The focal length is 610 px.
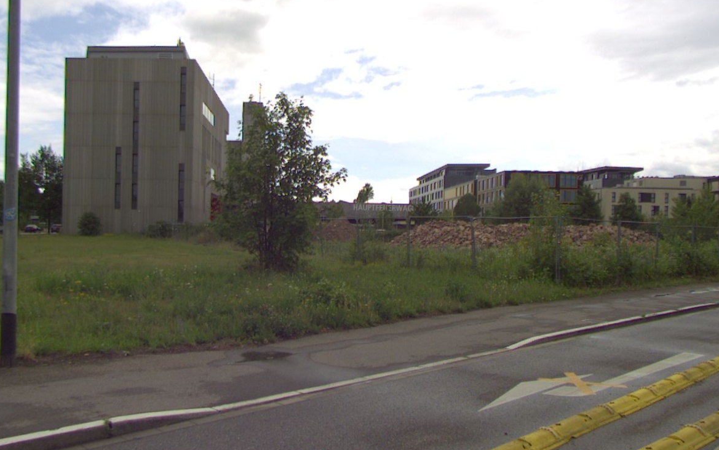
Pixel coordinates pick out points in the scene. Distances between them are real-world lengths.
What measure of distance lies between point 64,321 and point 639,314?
1047 cm

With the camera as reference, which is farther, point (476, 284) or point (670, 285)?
point (670, 285)

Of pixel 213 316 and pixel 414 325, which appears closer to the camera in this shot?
pixel 213 316

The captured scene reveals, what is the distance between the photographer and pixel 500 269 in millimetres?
19518

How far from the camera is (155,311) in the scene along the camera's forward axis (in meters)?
9.40

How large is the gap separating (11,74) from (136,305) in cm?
519

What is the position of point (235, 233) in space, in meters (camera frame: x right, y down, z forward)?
(-3.56, 0.22, 17.25)

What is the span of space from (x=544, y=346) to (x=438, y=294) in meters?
3.71

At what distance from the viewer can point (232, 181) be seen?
17407 millimetres

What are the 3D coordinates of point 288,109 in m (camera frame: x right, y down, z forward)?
(-2.10, -3.25, 17.76)

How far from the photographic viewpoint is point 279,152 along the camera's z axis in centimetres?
1851

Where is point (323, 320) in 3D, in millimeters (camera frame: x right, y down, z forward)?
(-582, 1436, 9549)

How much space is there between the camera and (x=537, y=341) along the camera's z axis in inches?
367

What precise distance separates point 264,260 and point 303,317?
8.90 meters

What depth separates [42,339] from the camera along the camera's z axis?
21.3ft

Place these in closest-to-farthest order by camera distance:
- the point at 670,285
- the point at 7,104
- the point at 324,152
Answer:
1. the point at 7,104
2. the point at 324,152
3. the point at 670,285

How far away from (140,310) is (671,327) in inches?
356

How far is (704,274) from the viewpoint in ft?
78.4

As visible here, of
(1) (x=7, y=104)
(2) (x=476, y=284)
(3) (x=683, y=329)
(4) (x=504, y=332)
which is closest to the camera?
(1) (x=7, y=104)

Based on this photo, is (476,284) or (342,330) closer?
(342,330)

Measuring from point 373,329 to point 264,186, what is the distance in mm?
9284

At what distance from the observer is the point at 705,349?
9.14 metres

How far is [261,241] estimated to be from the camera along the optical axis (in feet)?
58.5
